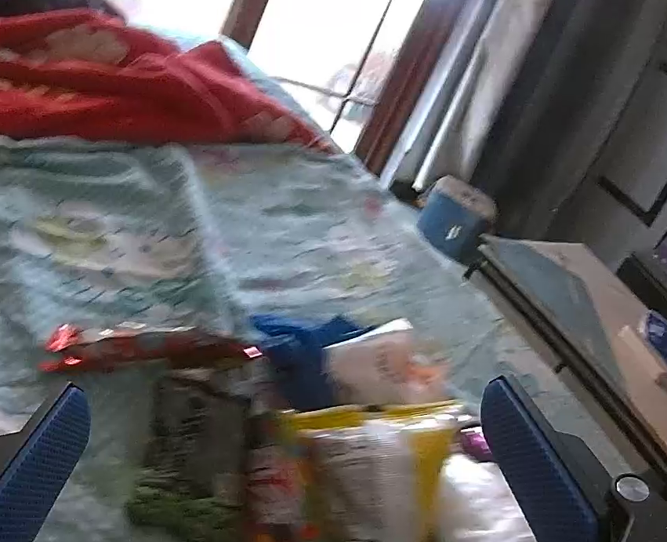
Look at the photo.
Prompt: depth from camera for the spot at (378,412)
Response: 21.7 cm

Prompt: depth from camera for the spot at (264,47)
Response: 168.7 cm

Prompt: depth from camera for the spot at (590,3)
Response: 184.1 cm

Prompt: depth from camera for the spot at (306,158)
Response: 51.3 cm

